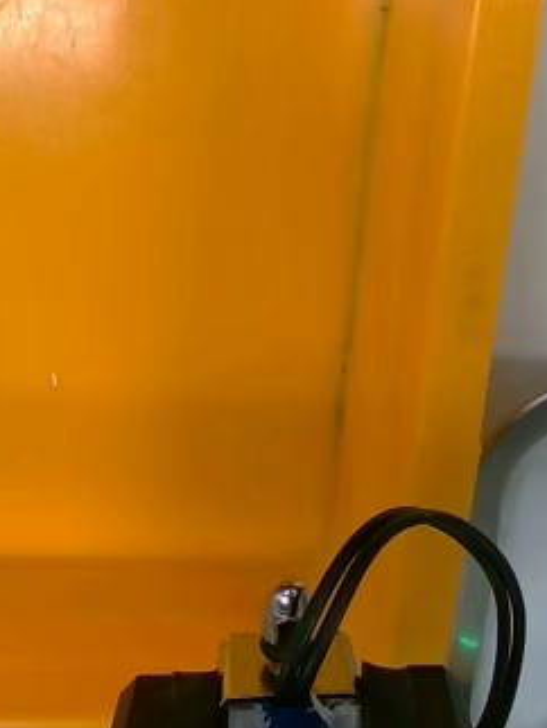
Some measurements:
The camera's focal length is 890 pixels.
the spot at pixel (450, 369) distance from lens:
0.204 m
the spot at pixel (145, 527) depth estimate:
0.286 m
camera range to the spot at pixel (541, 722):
0.324 m
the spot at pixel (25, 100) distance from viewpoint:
0.237 m
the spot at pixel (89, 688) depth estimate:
0.241 m
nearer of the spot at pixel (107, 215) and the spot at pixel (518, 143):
The spot at pixel (518, 143)
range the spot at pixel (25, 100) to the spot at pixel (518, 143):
0.133 m
